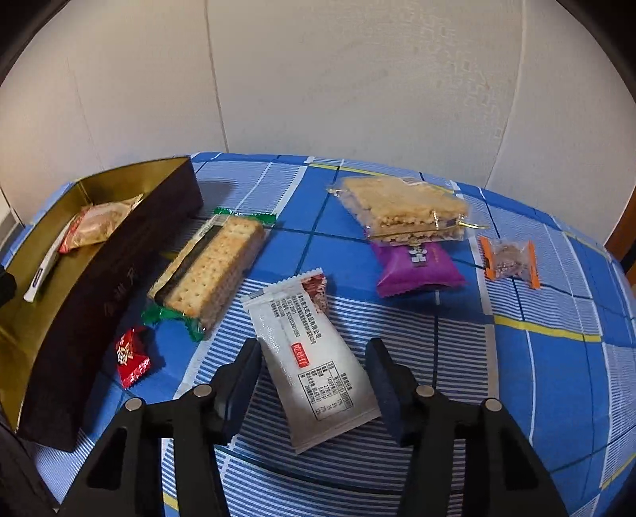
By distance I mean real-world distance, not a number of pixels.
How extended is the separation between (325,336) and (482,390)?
0.321 feet

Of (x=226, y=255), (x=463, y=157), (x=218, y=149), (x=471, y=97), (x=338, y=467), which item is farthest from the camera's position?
(x=218, y=149)

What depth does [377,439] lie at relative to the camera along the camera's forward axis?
0.090m

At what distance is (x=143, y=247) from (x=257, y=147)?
0.239m

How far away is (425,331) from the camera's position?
0.424 feet

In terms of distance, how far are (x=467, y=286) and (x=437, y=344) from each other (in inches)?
2.15

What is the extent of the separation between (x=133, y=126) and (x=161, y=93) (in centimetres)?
10.7

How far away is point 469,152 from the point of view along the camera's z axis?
0.255 m

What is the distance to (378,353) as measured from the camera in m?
0.096

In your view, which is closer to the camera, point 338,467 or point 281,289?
point 338,467

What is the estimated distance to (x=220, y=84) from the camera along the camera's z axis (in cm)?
26.0

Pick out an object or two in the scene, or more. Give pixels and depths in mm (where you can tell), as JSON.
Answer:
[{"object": "purple packet", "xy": [418, 266], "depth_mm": 131}, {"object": "white packet", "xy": [314, 358], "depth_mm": 108}, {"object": "small red candy", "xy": [133, 358], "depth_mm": 103}, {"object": "green-ended cracker pack", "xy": [211, 266], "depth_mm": 144}, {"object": "clear sandwich-cracker pack", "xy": [402, 208]}, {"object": "orange-ended snack", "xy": [509, 260], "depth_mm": 147}]

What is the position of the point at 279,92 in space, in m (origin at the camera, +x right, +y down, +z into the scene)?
(-0.048, -0.217, 0.262)

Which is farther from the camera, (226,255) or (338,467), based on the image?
(226,255)

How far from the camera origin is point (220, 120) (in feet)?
0.996

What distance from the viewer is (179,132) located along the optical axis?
1.059ft

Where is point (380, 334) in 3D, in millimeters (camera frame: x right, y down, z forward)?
(35, 42, 129)

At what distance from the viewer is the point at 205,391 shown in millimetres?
68
